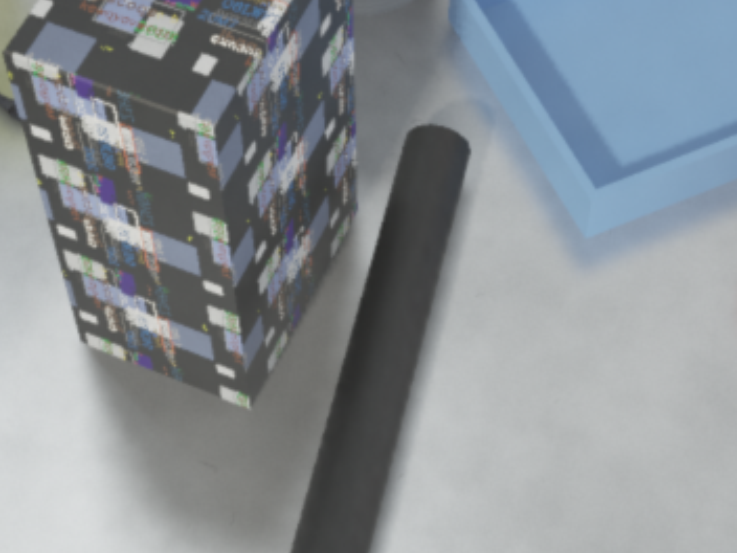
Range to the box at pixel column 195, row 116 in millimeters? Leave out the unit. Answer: 521
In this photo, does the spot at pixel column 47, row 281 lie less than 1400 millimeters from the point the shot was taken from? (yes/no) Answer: yes
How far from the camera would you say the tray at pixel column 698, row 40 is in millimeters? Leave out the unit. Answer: 737
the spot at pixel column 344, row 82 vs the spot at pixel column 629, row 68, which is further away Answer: spot at pixel column 629, row 68
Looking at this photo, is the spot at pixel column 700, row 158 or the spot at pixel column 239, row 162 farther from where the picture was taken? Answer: spot at pixel column 700, row 158
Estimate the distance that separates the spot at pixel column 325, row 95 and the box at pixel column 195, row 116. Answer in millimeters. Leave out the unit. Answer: 95
